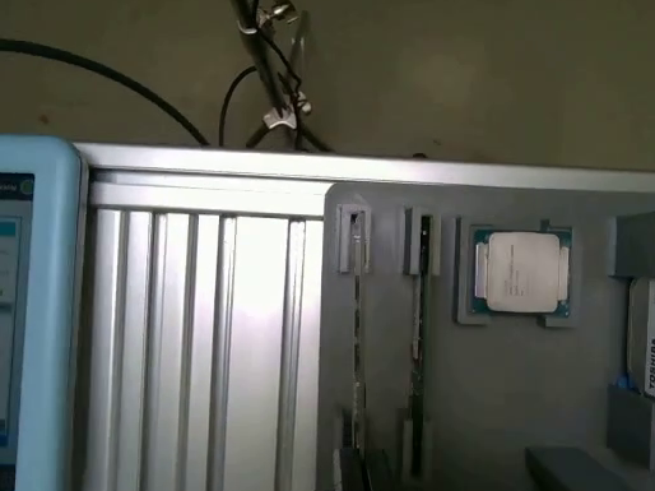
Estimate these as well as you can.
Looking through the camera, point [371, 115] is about 113.3 cm away.
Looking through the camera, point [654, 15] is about 115.2 cm away.
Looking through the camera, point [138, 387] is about 28.3 cm away.
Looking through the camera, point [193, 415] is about 28.4 cm away.
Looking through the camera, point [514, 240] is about 26.5 cm away.
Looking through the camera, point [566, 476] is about 23.6 cm away.
